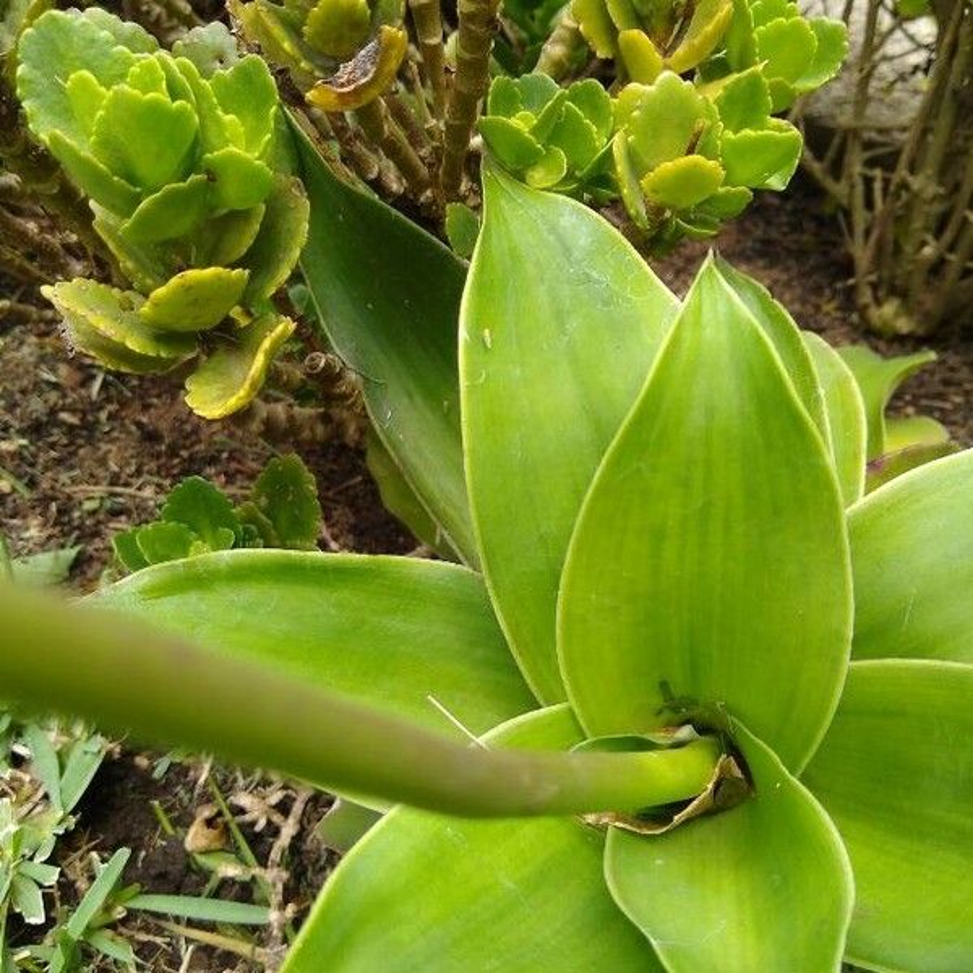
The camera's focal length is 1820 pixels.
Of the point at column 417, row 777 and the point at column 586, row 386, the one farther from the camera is the point at column 586, row 386.
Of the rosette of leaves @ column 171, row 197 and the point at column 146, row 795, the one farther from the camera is the point at column 146, row 795.
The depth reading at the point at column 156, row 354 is 62.4 cm.
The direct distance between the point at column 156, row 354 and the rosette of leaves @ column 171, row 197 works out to 5.8 cm.
